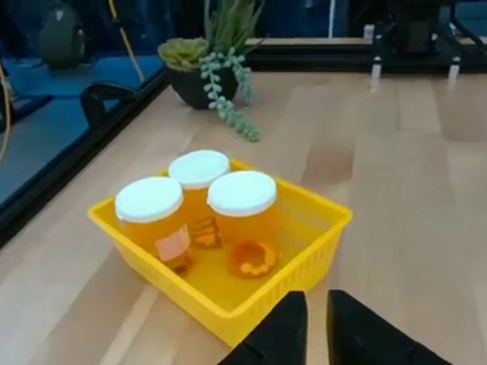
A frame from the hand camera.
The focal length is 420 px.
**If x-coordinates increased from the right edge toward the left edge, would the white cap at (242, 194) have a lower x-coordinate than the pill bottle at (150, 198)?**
yes

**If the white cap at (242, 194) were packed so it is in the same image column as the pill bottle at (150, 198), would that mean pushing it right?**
no

